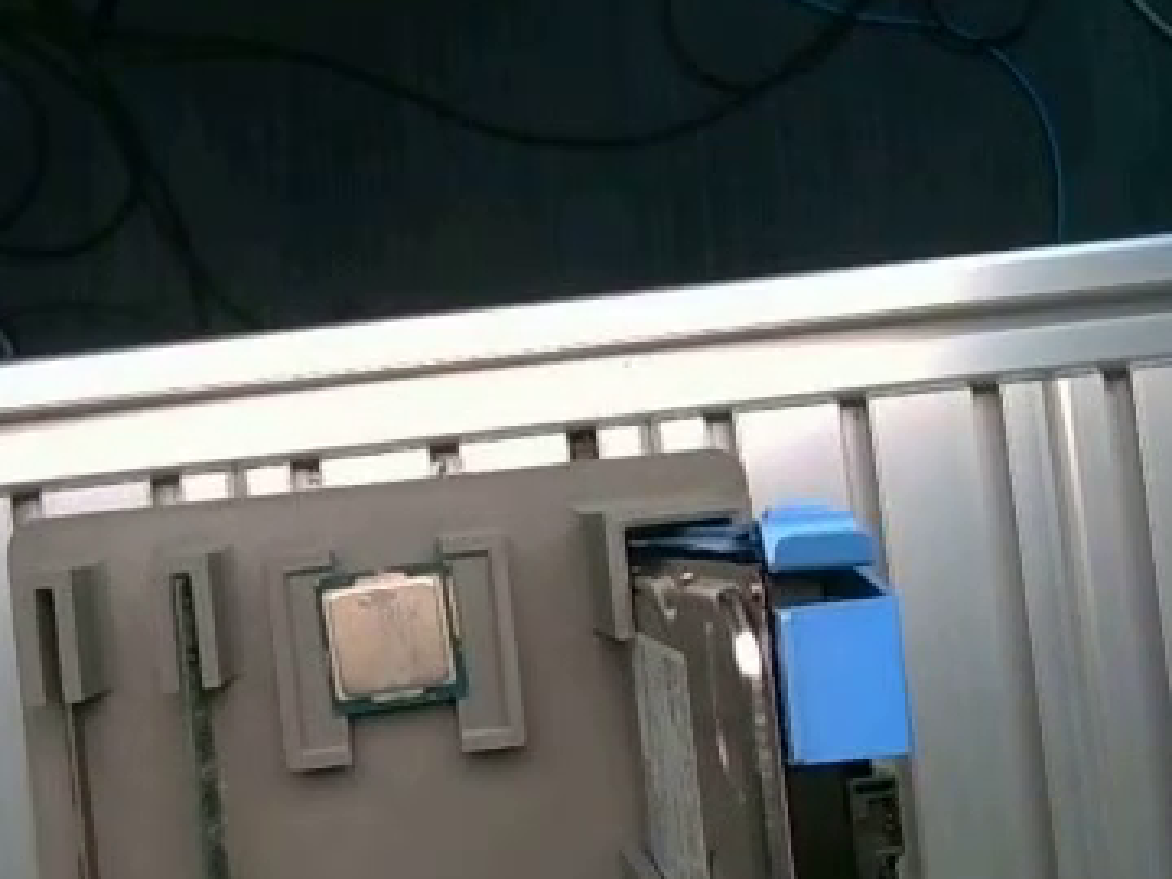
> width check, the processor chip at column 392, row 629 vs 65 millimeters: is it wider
No.
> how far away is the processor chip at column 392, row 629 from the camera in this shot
Maybe 348 millimeters.
